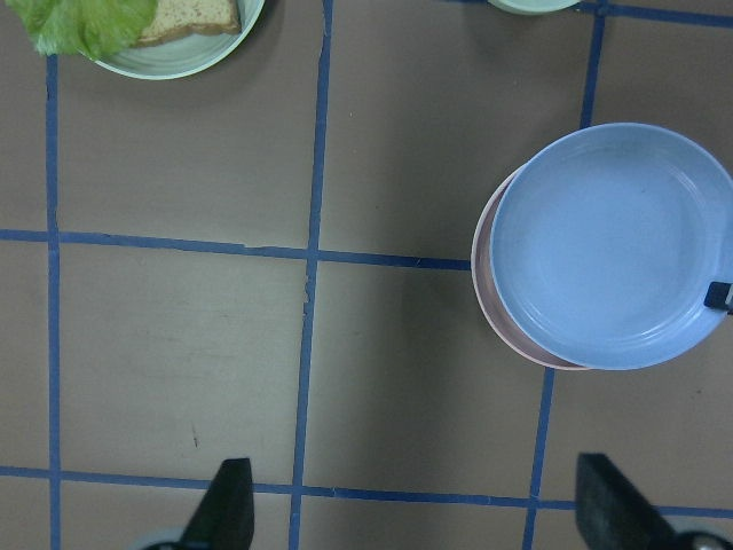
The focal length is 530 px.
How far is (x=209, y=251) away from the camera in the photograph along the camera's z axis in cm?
49.9

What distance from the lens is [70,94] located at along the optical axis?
477 millimetres

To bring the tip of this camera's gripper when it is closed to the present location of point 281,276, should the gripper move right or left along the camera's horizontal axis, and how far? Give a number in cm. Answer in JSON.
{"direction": "left", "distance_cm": 9.6}

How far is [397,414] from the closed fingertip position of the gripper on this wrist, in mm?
377

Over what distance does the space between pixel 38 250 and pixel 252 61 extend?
26.7cm

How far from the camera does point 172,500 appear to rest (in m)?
0.537

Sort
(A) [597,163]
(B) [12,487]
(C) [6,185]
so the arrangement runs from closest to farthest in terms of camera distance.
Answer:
(A) [597,163] < (C) [6,185] < (B) [12,487]

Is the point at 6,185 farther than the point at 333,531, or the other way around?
the point at 333,531

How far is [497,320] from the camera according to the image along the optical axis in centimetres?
49.2

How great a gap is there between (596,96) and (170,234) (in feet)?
1.359

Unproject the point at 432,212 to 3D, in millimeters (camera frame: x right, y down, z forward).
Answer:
(59, -61, 500)

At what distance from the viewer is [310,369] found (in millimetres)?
519

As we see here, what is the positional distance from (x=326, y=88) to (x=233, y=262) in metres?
0.182

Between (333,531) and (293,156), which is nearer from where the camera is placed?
(293,156)

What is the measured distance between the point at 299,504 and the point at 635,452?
0.346 meters

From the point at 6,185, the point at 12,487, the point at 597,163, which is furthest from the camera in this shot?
the point at 12,487

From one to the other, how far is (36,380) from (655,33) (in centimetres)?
66.9

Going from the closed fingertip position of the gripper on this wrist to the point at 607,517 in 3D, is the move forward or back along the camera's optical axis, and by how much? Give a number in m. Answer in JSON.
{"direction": "back", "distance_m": 0.033}

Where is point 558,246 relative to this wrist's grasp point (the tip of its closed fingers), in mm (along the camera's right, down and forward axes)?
(154, -84, 308)

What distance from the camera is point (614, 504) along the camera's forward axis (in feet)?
0.405

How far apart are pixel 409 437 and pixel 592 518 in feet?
1.344

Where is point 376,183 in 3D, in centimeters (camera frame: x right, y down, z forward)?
(0.6, -8.7, 49.5)

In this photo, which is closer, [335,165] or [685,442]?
[335,165]

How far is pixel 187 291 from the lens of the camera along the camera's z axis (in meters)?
0.504

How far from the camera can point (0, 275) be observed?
0.500 m

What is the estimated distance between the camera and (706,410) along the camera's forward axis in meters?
0.537

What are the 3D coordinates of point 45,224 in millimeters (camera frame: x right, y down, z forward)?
(-302, -49, 494)
